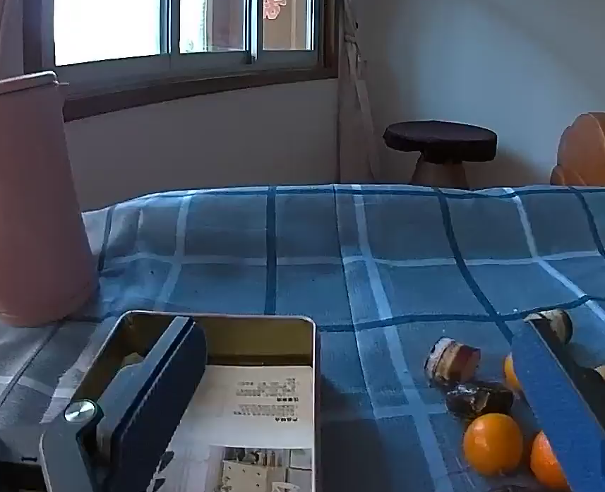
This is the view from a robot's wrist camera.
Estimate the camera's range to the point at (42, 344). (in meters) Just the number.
0.336
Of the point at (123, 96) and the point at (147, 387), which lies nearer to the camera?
point at (147, 387)
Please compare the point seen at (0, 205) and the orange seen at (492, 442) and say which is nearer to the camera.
orange
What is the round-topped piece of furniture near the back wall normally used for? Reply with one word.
Sitting
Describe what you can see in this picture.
Two gripper arms reach over a checked cloth holding an open tin, some small orange fruits, a few dark-skinned pieces and a tall pink container, with a window and a stool behind.
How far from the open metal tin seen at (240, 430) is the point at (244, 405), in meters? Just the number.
0.024
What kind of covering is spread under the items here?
A blue plaid cloth
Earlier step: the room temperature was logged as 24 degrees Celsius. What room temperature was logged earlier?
The room temperature was logged as 24 degrees Celsius.
